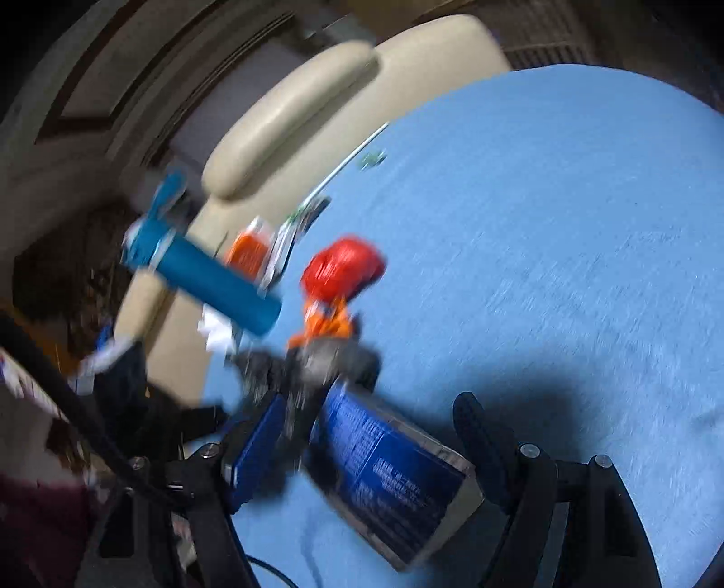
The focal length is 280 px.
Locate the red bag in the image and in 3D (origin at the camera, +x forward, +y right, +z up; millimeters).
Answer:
[344,272], at (190, -14, 32)

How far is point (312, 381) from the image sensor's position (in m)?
0.155

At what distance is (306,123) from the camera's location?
1.661 ft

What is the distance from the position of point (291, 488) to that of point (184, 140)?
471.4 centimetres

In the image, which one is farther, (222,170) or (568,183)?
(222,170)

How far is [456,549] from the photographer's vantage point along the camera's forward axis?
0.283 ft

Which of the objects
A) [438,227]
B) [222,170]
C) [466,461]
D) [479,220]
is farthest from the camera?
[222,170]

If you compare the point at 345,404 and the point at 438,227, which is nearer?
the point at 345,404

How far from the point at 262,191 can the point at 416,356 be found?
594mm

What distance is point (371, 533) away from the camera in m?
0.093

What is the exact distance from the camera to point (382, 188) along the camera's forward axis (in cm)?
30.7

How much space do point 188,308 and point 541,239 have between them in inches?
33.13

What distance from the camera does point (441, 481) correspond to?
8.1 cm

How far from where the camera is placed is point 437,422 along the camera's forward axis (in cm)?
13.0

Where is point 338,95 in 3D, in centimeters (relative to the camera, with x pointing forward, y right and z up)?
(48.1, -6.1, 50.5)

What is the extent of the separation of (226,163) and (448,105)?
468 mm

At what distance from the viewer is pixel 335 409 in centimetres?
13.7

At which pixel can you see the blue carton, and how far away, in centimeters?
(398, 480), 9.4 centimeters

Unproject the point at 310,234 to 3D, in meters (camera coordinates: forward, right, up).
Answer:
(0.374, -0.078, 0.118)
